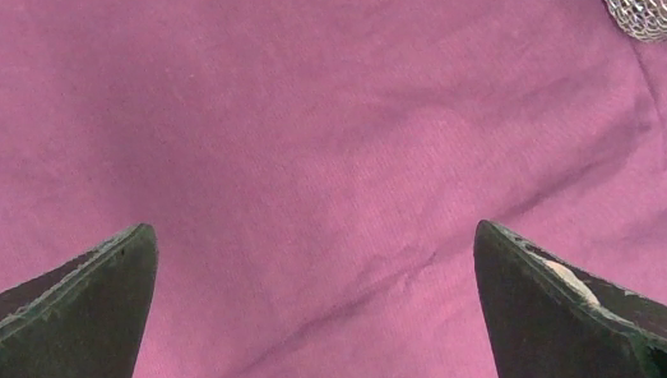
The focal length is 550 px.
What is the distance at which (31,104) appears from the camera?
0.239 meters

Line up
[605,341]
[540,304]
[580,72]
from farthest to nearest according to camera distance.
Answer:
1. [580,72]
2. [540,304]
3. [605,341]

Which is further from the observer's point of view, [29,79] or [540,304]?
[29,79]

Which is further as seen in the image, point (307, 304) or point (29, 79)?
point (307, 304)

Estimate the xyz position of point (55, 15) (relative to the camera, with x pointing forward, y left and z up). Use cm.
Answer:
(23.8, 12.4, 7.7)

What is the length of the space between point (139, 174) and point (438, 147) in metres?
0.147

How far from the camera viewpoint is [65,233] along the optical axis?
0.247 meters

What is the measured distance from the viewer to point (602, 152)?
0.303 meters

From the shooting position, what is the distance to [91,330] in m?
0.106

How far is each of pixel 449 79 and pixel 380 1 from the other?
5.2 centimetres

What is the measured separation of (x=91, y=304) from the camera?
105 mm

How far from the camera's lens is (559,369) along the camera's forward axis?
0.099 m

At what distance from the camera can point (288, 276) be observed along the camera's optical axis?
27.2 cm

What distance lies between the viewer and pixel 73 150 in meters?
0.245

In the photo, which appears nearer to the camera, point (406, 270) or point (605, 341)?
point (605, 341)

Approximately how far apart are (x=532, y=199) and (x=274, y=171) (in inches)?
5.45

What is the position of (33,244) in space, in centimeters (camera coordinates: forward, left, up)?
(24.5, 13.5, -2.5)

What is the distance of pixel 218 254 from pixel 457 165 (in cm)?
12.8

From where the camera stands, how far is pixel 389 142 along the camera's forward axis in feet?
0.907

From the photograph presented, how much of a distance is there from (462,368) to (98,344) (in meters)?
0.229

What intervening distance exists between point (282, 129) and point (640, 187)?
0.667 ft

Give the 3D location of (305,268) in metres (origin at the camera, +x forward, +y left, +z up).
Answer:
(0.273, 0.014, -0.039)

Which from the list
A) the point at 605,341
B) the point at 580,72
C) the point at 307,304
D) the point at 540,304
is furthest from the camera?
the point at 580,72
